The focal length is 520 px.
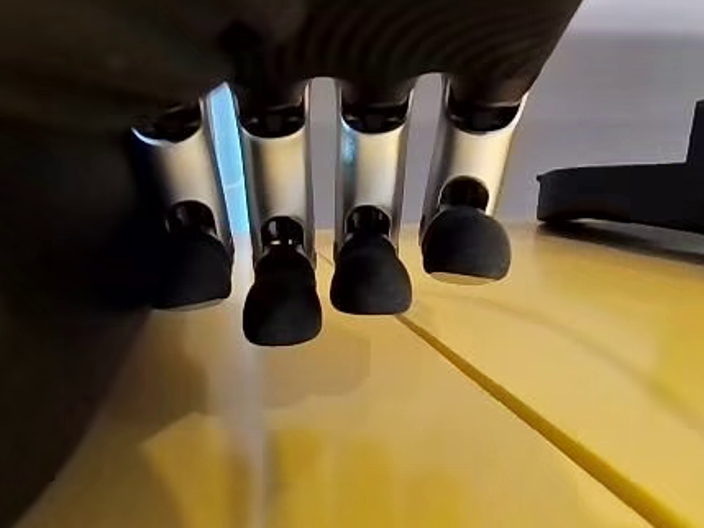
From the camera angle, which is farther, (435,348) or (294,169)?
(435,348)

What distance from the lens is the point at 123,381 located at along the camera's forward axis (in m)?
0.153

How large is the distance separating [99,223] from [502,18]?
81 millimetres

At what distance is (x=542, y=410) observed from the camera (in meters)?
0.119

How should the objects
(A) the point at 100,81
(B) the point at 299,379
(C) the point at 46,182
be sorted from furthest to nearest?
(B) the point at 299,379 > (C) the point at 46,182 > (A) the point at 100,81

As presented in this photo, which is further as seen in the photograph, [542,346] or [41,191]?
[542,346]

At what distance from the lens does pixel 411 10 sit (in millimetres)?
74

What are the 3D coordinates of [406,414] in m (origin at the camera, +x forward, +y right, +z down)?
(0.121, 0.013, 0.036)

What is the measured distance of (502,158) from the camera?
0.368ft

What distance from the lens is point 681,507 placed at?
84 millimetres

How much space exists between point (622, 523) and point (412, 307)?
0.130 meters

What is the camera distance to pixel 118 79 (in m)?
0.071

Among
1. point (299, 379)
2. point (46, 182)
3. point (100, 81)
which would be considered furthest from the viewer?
point (299, 379)

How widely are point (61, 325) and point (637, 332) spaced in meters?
0.162

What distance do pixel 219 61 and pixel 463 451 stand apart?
0.083 metres

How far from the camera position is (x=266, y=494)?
0.093m

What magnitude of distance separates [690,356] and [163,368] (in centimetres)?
15.7

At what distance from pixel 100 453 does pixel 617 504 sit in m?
0.103

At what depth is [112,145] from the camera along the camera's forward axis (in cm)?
10.4

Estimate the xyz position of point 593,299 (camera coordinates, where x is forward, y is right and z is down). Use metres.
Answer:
(0.208, 0.096, 0.014)

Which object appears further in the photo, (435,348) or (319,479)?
(435,348)

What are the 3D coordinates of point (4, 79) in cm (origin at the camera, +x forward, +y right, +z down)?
(6.6, -4.3, -2.2)

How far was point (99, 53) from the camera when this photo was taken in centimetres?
6.6
